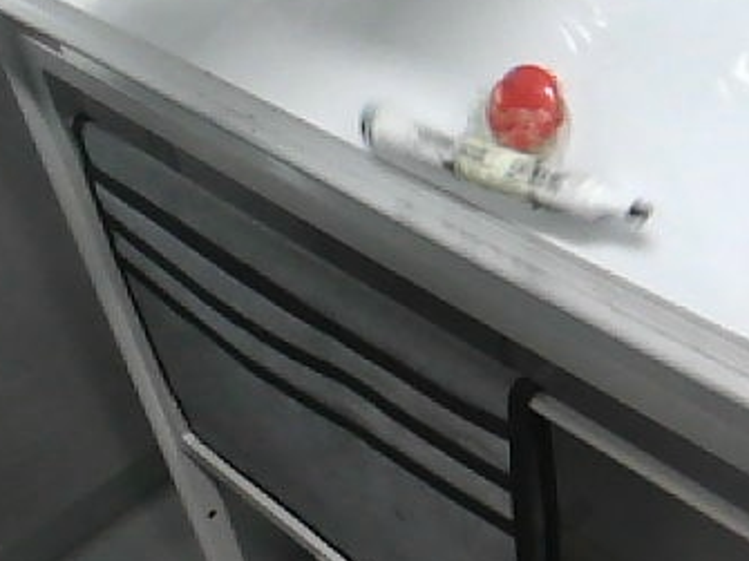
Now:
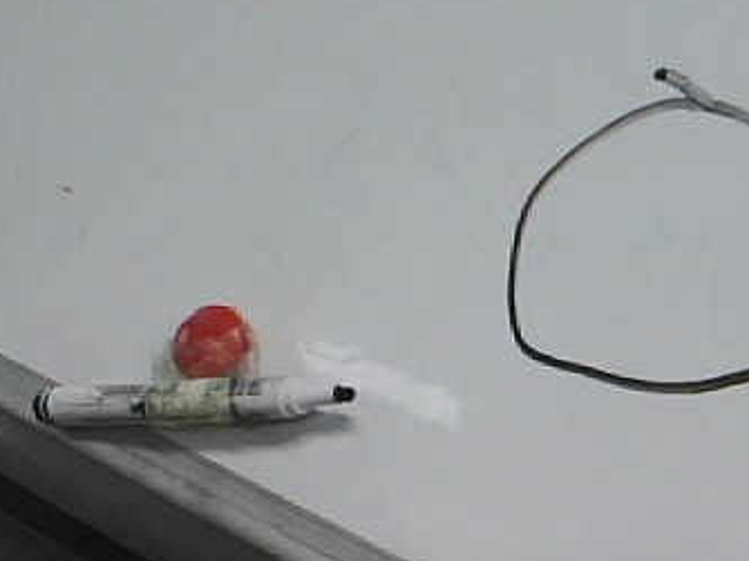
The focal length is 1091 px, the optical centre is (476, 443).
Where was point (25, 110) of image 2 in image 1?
out of view
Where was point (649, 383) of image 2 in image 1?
out of view
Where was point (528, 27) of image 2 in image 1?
out of view
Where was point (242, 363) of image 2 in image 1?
[552, 140]
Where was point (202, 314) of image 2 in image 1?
[516, 74]
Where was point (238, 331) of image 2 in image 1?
[551, 99]
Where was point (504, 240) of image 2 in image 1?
out of view
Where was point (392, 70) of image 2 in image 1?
out of view
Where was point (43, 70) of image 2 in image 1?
out of view
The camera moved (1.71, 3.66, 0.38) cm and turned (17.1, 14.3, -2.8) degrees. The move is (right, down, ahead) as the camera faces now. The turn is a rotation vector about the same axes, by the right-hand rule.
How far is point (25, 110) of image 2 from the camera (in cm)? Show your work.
Match in image 1: out of view, so can't triangulate
Depth ≈ 46.7 cm
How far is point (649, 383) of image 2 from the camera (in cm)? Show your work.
Match in image 1: out of view, so can't triangulate
Depth ≈ 32.9 cm
